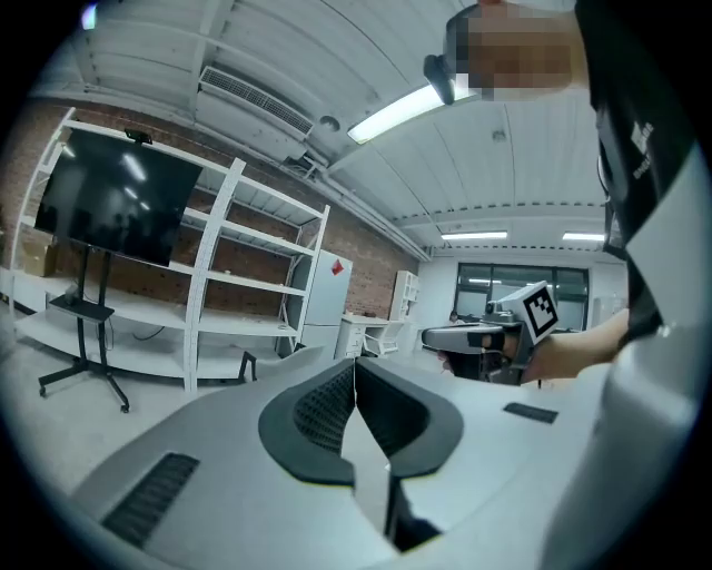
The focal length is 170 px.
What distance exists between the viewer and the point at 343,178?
246.2 centimetres

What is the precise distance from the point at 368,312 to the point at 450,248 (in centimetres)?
299.8

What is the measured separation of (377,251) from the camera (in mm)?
3447

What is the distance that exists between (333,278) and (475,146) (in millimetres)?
2212

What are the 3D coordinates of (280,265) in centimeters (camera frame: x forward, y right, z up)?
(205.8, -93.3, 17.3)

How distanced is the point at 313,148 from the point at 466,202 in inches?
94.84

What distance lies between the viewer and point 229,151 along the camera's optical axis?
1.449m

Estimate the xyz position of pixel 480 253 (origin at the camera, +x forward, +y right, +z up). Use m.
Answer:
(3.815, 3.362, 0.683)

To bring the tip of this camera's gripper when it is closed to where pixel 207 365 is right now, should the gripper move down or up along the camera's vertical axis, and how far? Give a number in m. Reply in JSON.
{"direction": "down", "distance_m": 0.726}

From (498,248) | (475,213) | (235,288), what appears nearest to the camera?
(235,288)

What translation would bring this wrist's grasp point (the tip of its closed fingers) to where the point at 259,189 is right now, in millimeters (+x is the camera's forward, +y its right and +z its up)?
(1156, -832, 840)

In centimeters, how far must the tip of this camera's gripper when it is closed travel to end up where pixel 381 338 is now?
237.4

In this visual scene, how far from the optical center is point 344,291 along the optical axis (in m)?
2.038

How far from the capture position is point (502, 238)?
9.798 ft

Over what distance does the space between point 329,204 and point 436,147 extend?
171.5cm

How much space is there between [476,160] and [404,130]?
1.011m

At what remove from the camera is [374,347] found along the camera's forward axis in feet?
7.697

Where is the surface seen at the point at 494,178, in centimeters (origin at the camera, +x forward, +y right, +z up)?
(160.2, 183.6, 130.7)

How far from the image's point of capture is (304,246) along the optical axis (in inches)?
90.01

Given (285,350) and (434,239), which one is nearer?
(285,350)

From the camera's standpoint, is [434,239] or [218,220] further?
[434,239]

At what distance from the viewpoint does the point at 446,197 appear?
2331 mm

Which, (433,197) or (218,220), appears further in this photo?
(433,197)

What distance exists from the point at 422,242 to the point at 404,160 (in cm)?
281.3

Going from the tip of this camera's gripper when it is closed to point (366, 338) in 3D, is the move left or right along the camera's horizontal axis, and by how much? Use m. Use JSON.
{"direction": "right", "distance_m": 0.192}

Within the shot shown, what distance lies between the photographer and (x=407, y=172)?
6.689 ft

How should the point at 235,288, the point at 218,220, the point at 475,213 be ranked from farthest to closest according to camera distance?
the point at 475,213
the point at 235,288
the point at 218,220
